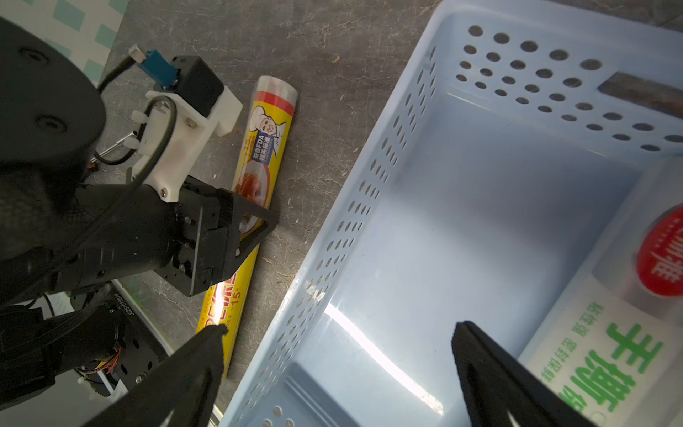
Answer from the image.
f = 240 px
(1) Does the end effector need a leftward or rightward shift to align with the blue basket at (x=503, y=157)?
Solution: Right
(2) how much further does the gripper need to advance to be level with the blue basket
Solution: Approximately 0.129 m
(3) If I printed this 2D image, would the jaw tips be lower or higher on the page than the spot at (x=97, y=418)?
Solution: Higher
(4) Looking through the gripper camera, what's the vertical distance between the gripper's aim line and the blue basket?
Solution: 0.035 m up
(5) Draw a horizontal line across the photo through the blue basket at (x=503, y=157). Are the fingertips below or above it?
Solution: Below
